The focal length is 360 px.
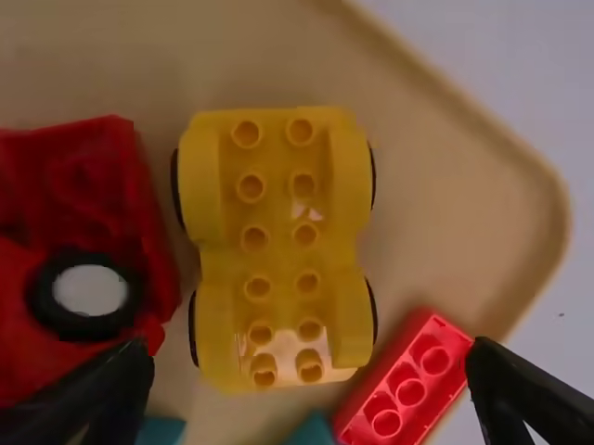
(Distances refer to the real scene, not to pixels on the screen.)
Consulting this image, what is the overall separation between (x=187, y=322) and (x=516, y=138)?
147 millimetres

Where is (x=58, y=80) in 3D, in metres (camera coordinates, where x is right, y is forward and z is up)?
(-0.084, 0.121, 0.049)

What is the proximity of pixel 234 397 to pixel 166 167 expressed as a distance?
97 mm

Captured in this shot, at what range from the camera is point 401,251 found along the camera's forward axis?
146 mm

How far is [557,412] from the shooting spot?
0.062 m

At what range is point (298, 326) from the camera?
0.121m

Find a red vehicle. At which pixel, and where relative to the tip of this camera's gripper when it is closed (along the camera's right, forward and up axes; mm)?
[83,240], offset (-68, 15, 30)

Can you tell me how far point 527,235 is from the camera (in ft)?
0.497

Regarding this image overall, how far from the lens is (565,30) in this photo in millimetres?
138

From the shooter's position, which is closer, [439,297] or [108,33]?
[108,33]

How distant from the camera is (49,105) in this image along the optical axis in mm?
123

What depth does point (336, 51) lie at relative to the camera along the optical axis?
129 mm

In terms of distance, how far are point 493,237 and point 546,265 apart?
0.093ft

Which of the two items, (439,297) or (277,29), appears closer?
(277,29)

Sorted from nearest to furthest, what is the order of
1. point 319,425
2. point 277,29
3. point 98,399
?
point 98,399 < point 277,29 < point 319,425

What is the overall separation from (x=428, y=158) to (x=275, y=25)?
2.93 inches

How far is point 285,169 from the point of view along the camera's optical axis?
0.373 ft

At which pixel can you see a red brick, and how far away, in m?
(405, 380), 0.144 m

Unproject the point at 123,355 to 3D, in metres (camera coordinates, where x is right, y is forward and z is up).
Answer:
(-0.041, 0.081, -0.029)
